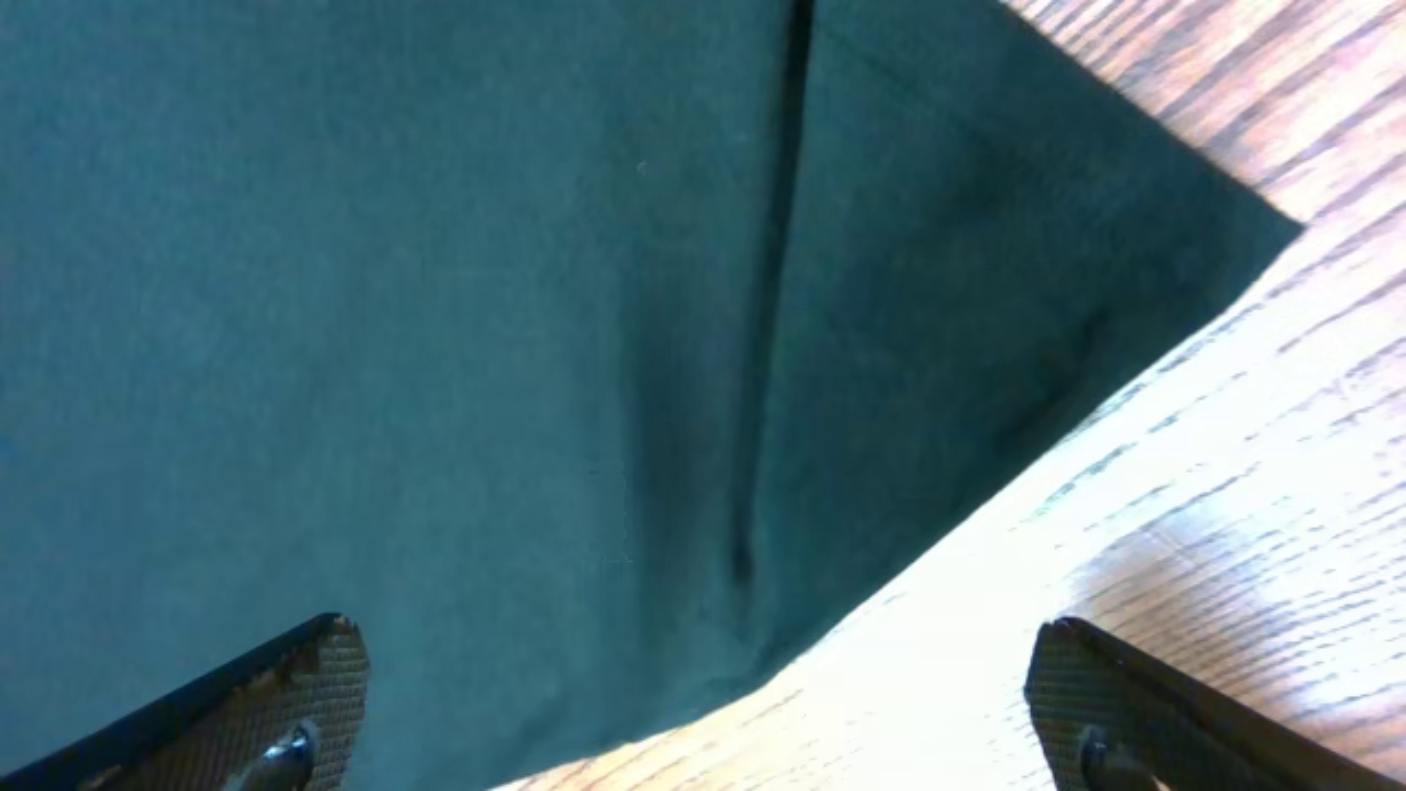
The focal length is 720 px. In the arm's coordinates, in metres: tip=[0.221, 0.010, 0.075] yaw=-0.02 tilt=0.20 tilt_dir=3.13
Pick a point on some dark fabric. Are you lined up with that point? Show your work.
Dark fabric: at (559, 315)
Spot straight below the gripper: (770, 392)
Gap right in the picture ≈ -0.052 m
Gap up in the picture ≈ 0.015 m
Picture right, in the arm's axes = (cos(yaw), sin(yaw)) = (cos(-0.02), sin(-0.02)) = (1.000, -0.020)
Picture up, in the arm's axes = (-sin(yaw), cos(yaw)) = (0.020, 1.000)
Move = gap right × picture right + gap up × picture up = -0.052 × (1.000, -0.020) + 0.015 × (0.020, 1.000) = (-0.052, 0.016) m
Target = tip + move = (0.221, 0.010) + (-0.052, 0.016) = (0.169, 0.026) m
Distance to move = √((-0.052)² + 0.016²) = 0.054 m
Lined up (within 0.02 m)? 0.054 ≥ 0.02, so no
